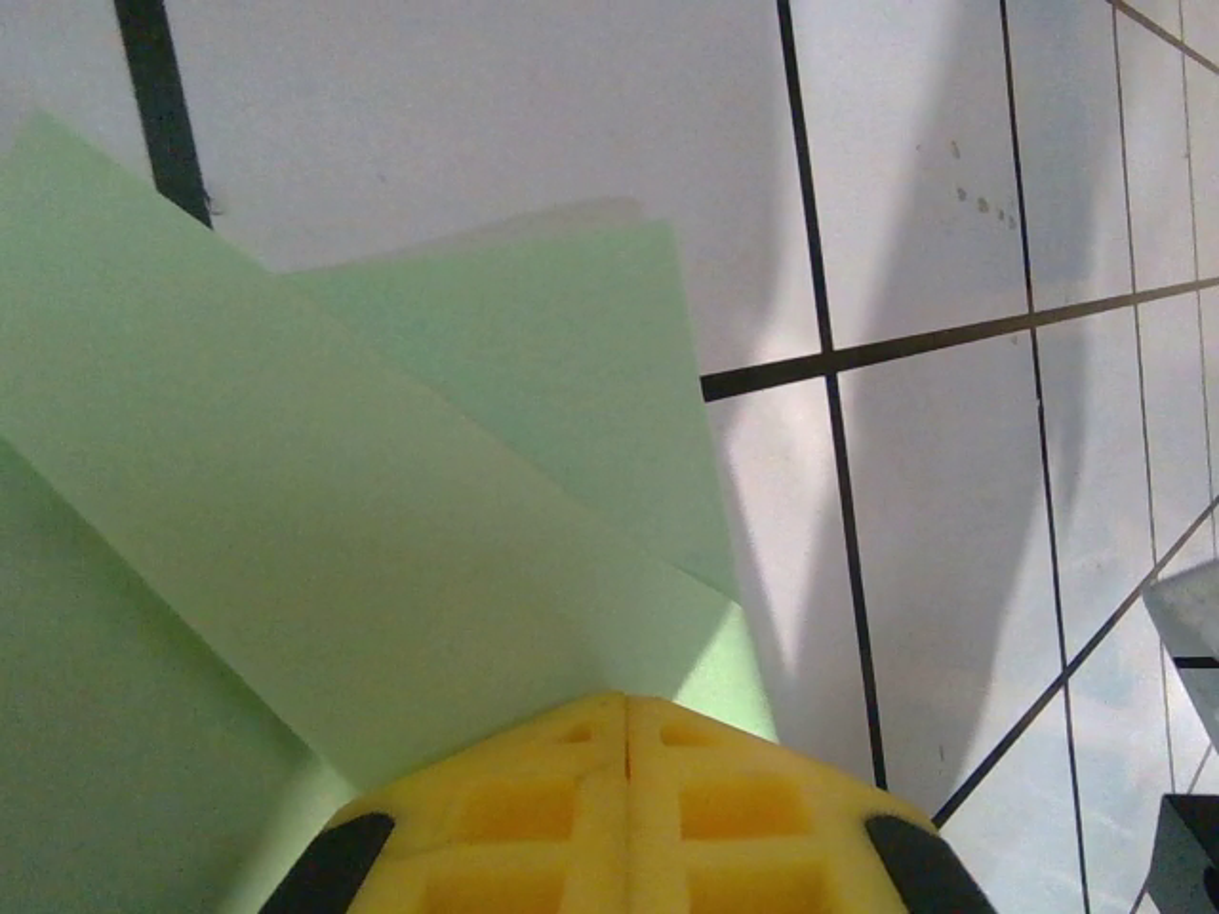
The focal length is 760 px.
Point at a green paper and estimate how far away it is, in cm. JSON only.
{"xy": [408, 591], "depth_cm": 7.9}
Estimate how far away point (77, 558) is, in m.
0.061
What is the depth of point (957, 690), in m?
0.166
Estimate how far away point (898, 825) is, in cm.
6.3
